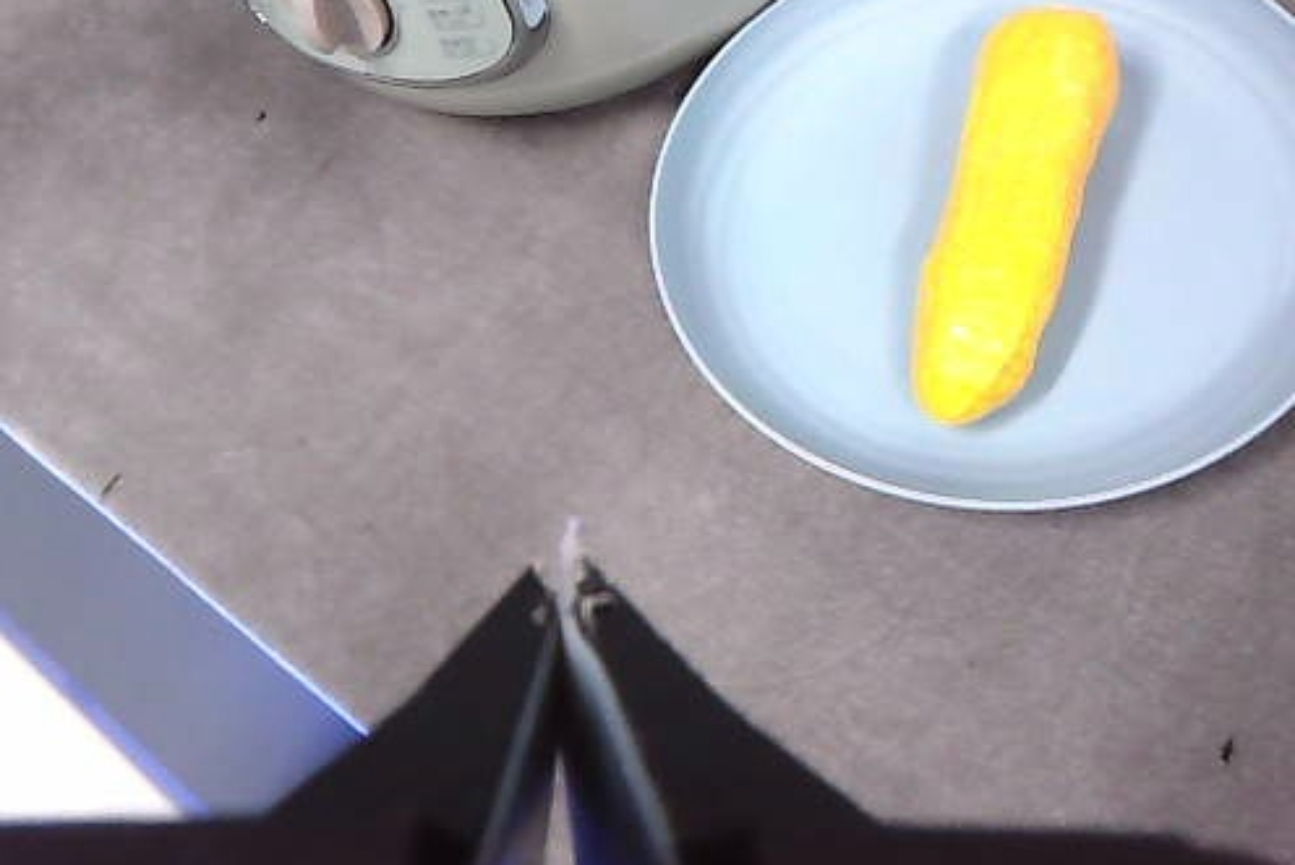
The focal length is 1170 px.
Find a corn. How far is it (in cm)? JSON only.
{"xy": [1022, 207], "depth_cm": 32.5}
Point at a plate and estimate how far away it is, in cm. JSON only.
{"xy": [802, 265], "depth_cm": 37.0}
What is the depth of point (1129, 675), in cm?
29.9
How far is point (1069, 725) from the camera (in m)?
0.298
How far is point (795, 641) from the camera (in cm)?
32.5
